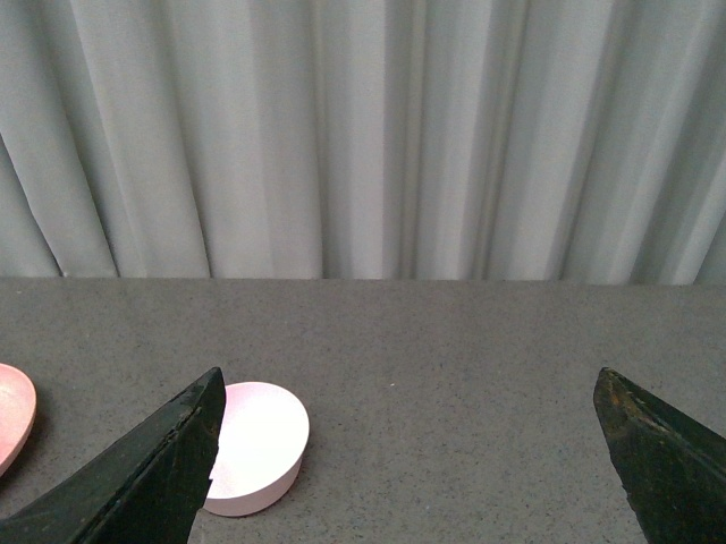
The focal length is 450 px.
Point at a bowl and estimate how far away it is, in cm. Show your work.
Position in the image: (259, 445)
Edges: (248, 515), (272, 384)
Size in the image = sqrt((272 - 248)**2 + (515 - 384)**2) = 133 px
Physical size ~ 11.7 cm
Distance = focal length * physical size / size in the image = 450 * 11.7 / 133 = 39.6 cm
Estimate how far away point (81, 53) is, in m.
0.546
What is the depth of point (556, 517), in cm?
37.2
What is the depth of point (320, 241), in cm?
69.4
